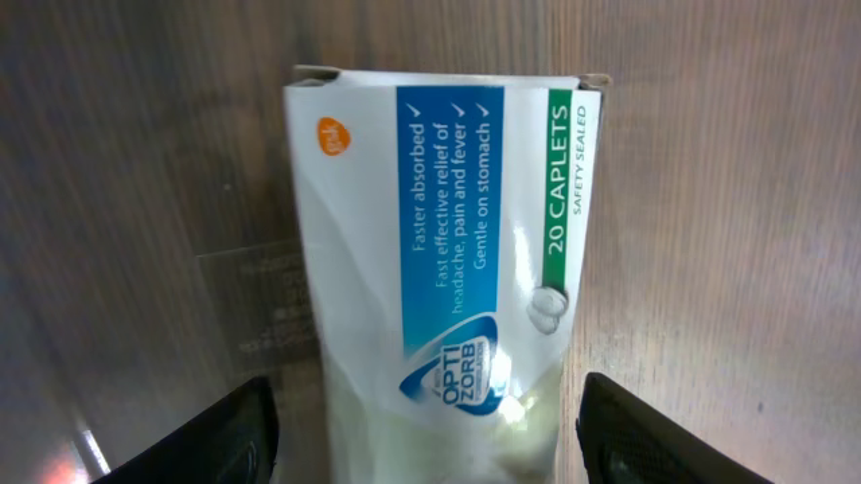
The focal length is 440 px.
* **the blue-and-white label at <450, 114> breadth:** 1.4cm
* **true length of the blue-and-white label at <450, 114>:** 4.7cm
